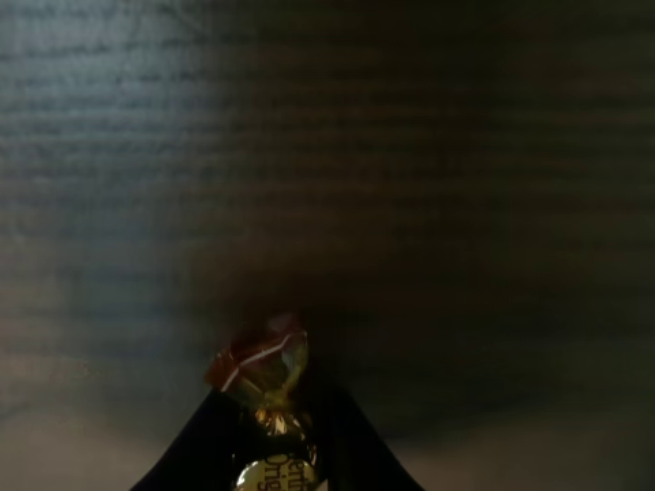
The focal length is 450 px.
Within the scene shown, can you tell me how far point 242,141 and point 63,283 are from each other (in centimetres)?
4.4

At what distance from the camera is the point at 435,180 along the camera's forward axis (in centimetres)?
7.7

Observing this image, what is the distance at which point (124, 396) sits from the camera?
91mm

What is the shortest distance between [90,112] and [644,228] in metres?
0.10

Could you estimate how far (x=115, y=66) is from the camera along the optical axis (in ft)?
0.21

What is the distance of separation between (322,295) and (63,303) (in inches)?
1.96

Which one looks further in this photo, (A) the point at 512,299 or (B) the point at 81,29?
(A) the point at 512,299

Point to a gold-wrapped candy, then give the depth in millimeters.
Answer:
(265,367), 73 millimeters

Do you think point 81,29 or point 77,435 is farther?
point 77,435

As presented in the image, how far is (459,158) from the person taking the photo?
7.6 cm

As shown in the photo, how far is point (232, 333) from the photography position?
8.5 centimetres

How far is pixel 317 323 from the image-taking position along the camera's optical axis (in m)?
0.09

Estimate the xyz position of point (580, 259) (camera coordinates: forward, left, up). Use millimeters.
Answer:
(85, -46, -3)

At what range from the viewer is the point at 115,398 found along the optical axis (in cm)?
9.1

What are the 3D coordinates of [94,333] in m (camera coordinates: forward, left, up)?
(0.085, 0.046, -0.018)

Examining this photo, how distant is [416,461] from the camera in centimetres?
10.4

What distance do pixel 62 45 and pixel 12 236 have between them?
0.114ft
